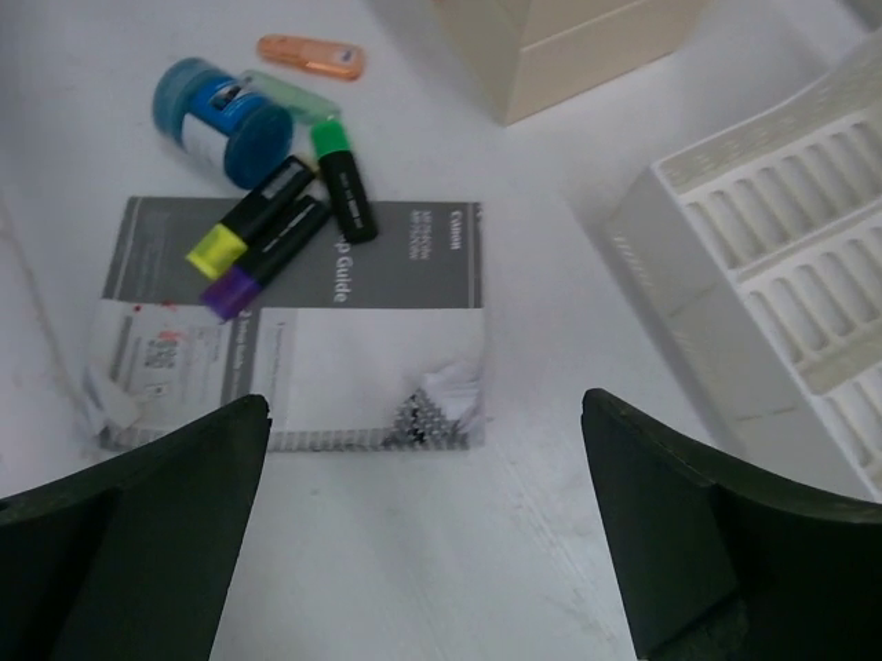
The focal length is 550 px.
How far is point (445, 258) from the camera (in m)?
0.390
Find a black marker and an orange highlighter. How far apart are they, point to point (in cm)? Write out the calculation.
Black marker: pixel (350, 205), depth ~ 37.9 cm
Orange highlighter: pixel (328, 58), depth ~ 42.4 cm
Gap across the image ~ 12.9 cm
Depth gap = 42.4 - 37.9 = 4.5 cm
Total distance = sqrt(gap across the image**2 + depth gap**2) = sqrt(12.9**2 + 4.5**2) = 13.7 cm
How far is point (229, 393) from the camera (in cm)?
35.5
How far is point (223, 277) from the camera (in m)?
0.362
